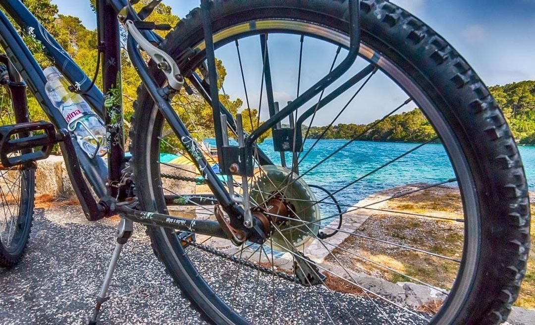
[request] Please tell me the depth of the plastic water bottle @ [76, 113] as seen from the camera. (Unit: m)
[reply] 0.76
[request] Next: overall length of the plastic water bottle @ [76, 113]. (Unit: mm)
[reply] 189
